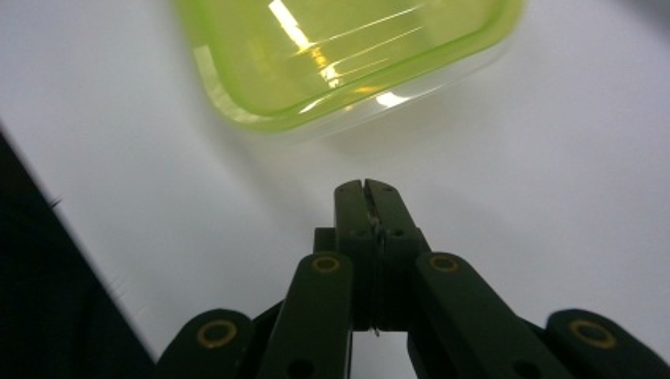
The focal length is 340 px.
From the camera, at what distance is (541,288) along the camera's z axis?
0.15 metres

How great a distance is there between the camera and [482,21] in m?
0.17

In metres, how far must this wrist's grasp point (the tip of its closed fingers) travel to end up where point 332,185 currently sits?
0.05

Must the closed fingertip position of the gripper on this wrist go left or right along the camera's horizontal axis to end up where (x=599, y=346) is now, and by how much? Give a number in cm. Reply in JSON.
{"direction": "right", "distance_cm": 3.1}

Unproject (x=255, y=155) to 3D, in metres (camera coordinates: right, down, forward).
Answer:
(-0.037, -0.016, 0.160)

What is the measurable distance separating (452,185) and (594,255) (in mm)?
67

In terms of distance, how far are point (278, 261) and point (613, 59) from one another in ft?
0.60

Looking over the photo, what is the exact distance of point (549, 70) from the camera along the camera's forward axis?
0.531 feet

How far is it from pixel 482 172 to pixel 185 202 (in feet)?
0.45

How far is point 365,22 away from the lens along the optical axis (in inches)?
6.67

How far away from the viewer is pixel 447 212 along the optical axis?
6.00 inches

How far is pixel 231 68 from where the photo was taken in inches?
6.60

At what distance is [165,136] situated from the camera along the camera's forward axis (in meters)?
0.16

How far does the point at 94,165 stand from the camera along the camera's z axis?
16.2 centimetres

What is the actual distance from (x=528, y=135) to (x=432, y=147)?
0.04 m

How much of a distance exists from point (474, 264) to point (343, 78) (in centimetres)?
10.4

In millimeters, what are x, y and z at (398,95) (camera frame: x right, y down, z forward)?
(30, -44, 162)

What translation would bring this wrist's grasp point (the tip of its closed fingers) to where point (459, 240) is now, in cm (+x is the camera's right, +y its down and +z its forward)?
(4.6, 1.6, 3.8)

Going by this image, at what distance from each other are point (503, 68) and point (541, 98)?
2.2cm

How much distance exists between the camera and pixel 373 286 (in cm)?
7.9

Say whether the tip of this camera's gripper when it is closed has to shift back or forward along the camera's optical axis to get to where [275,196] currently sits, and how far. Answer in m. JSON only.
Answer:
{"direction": "forward", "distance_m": 0.044}

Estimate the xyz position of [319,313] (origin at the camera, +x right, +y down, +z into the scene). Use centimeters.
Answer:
(-0.2, 2.1, 5.8)
